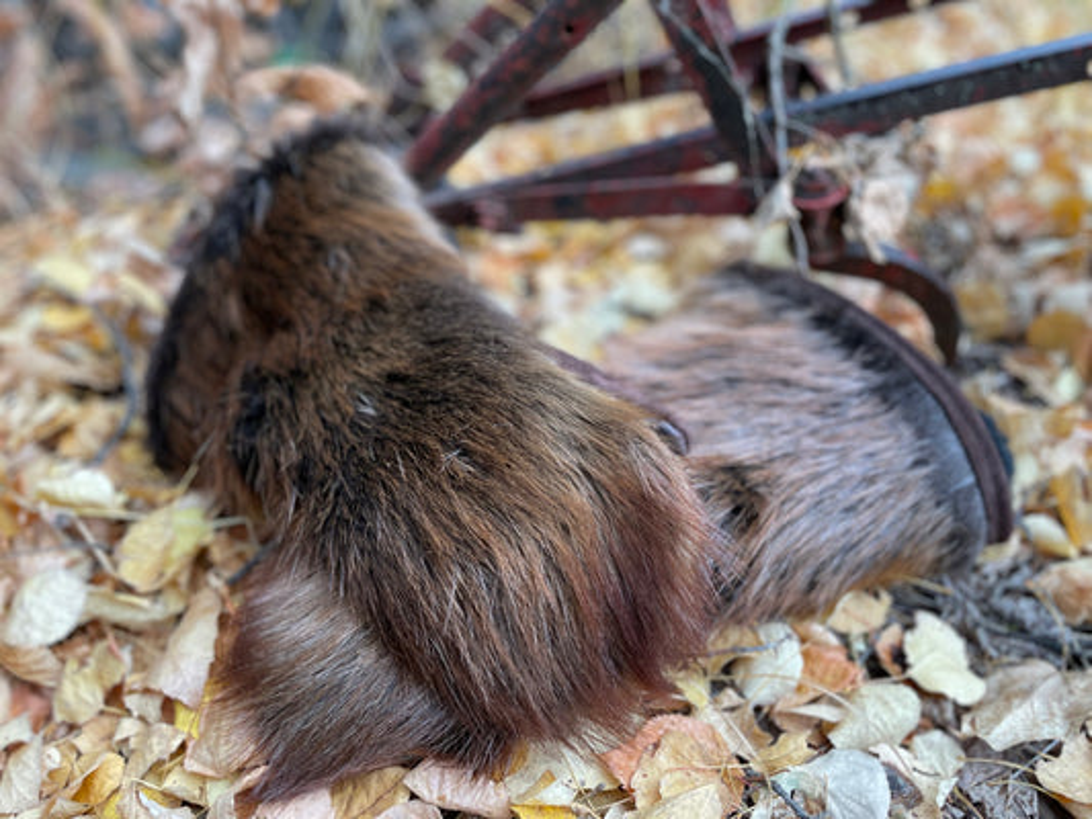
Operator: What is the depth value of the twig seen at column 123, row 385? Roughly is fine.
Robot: Its depth is about 824 mm.
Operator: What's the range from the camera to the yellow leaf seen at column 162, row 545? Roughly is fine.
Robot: Looks like 670 mm.
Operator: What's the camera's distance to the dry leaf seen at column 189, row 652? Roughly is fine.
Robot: Its depth is about 617 mm.
